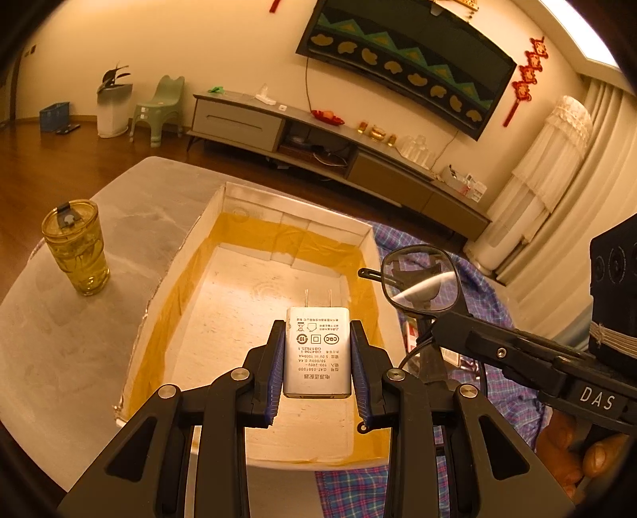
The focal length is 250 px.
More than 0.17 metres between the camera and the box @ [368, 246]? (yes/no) Yes
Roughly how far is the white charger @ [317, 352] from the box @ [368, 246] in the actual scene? 0.262 metres
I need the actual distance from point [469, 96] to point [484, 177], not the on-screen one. 0.741 metres
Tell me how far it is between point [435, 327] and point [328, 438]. 0.218 metres
